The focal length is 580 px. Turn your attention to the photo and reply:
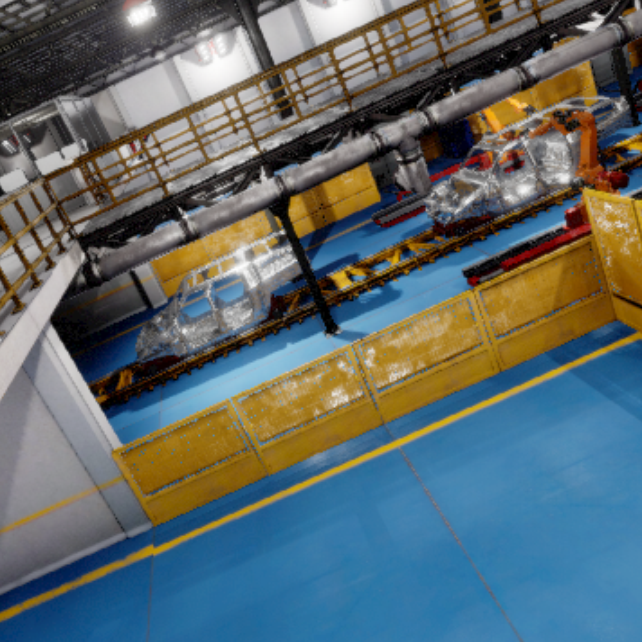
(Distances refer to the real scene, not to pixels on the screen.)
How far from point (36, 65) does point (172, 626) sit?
20.9 meters

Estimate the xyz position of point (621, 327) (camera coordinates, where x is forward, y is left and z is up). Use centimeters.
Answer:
(969, -448, -1)

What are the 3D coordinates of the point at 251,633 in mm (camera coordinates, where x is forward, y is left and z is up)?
(7160, 881, -3602)

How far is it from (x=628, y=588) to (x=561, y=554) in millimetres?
648

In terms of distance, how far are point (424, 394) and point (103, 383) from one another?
28.5 ft

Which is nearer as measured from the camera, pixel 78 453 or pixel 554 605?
pixel 554 605

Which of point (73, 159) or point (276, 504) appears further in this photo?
point (73, 159)

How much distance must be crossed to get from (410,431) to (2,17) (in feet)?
41.8

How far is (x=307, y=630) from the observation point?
6976 mm

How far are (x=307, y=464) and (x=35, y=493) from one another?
166 inches

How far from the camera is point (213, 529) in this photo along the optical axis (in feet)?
29.0

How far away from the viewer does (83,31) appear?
59.2 feet

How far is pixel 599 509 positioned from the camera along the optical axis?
7135mm

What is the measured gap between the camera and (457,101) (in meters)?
11.0

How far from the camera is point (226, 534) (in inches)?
341

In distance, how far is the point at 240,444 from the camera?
9186 mm

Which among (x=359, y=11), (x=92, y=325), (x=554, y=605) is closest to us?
(x=554, y=605)

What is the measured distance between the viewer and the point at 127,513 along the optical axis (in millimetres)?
9123

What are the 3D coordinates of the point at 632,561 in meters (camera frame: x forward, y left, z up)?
(6.53, -2.97, -2.30)

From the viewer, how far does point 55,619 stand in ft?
27.4

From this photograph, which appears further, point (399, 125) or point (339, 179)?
point (339, 179)

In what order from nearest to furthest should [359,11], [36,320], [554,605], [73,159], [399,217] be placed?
[554,605] < [36,320] < [73,159] < [399,217] < [359,11]

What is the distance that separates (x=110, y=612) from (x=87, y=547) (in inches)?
56.6
